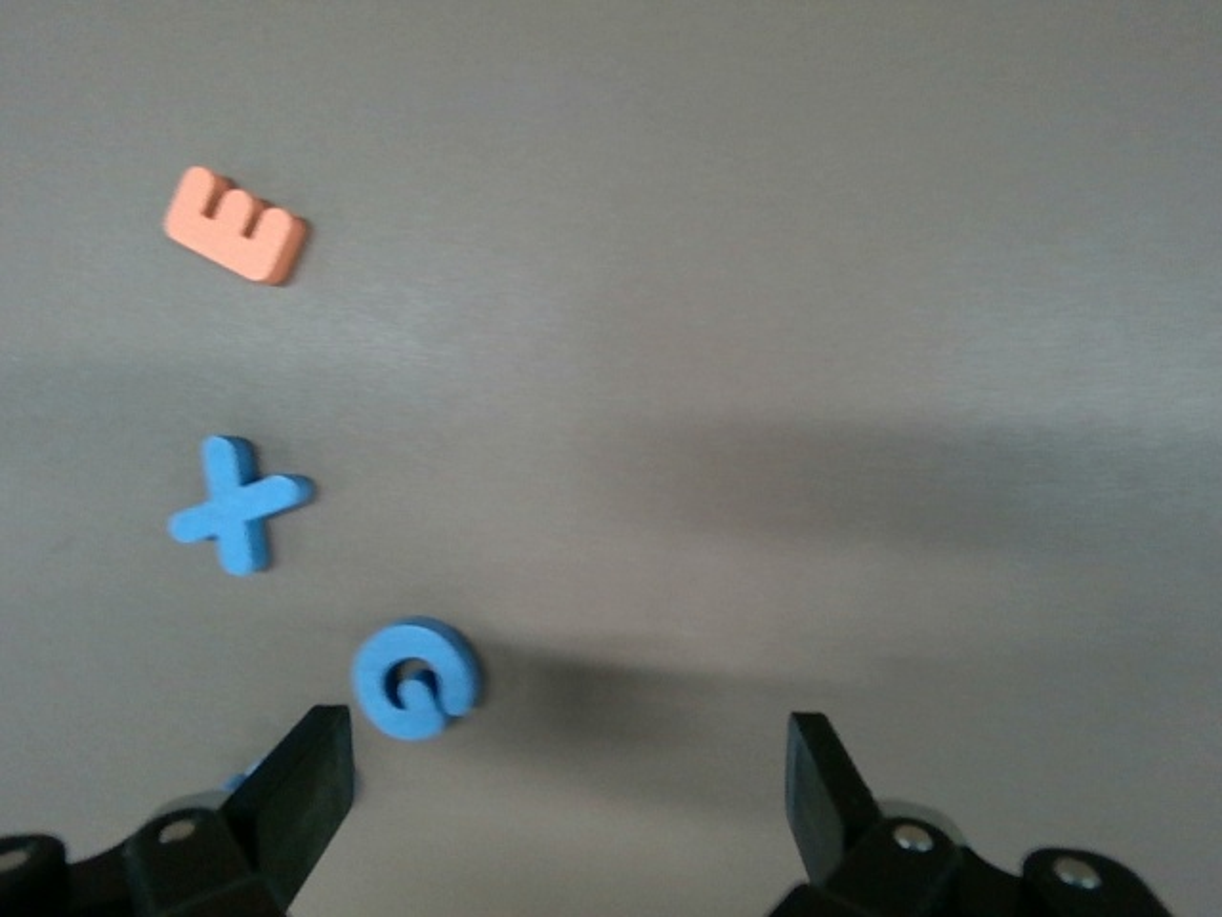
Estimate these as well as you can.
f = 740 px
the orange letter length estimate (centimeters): 3.4
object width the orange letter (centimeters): 2.0
